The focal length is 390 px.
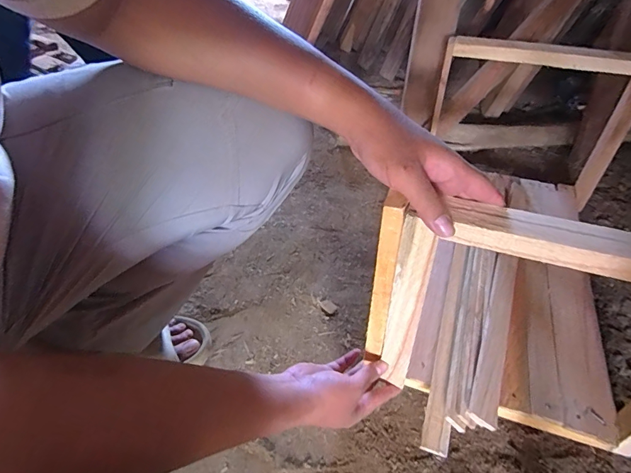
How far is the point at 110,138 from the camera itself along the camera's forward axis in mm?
349

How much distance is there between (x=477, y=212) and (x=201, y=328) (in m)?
0.47

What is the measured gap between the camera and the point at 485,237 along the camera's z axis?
348mm

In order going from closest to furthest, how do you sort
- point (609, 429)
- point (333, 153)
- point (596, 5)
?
point (609, 429), point (596, 5), point (333, 153)

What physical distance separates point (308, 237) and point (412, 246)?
46.3 cm

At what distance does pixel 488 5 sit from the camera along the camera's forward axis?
4.888 feet

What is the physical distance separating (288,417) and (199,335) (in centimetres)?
27.5

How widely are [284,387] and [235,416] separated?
0.08 m

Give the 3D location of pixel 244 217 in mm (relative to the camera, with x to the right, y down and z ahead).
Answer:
(-75, -19, 413)

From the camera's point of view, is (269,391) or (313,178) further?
(313,178)

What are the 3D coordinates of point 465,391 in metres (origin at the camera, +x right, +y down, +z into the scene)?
(0.186, 0.192, 0.487)

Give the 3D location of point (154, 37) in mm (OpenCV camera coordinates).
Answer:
(-131, -162, 320)

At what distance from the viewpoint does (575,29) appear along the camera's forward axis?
846mm

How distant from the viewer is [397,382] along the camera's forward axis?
1.757 ft

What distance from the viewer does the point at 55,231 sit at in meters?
0.34

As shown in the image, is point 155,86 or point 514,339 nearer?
point 155,86

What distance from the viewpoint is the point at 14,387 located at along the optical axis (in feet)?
0.79

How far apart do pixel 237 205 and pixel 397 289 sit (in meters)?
0.19

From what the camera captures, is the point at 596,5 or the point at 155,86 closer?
the point at 155,86

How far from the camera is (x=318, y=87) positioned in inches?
13.55

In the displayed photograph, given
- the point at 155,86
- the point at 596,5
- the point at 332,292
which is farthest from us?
the point at 596,5

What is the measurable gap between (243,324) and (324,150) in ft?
1.85

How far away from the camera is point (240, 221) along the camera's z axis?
41.5 cm
